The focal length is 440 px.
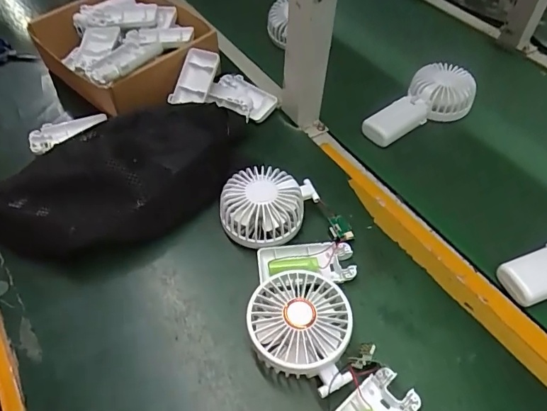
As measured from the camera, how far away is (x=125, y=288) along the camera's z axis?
42.8cm

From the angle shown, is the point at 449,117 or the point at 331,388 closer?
the point at 331,388

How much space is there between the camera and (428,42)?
103.2 centimetres

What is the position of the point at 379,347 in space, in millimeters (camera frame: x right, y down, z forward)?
(94, 126, 388)

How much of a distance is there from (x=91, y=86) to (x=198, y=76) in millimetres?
132

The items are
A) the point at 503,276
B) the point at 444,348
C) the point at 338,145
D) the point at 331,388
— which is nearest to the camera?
the point at 331,388

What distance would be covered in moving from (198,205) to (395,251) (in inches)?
8.40

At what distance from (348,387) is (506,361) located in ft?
0.502

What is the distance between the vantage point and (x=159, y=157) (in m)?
0.468

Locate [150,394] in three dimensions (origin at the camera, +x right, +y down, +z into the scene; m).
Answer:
(-0.103, 0.158, 0.366)

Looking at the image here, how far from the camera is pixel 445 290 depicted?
42.7cm

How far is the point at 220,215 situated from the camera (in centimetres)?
45.8

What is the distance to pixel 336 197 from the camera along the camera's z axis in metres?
0.485

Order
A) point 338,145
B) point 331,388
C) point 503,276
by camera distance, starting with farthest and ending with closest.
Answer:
point 338,145, point 503,276, point 331,388

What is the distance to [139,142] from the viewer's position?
466mm

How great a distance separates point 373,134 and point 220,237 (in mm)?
244

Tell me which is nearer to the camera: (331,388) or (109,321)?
(331,388)

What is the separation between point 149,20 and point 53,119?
19.7 cm

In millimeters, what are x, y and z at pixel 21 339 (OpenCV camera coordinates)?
(-228, 122, 395)

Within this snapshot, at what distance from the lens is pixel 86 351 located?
0.395 metres

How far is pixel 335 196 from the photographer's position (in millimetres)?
484

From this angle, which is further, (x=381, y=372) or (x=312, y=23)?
(x=312, y=23)

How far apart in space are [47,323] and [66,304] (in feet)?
0.078
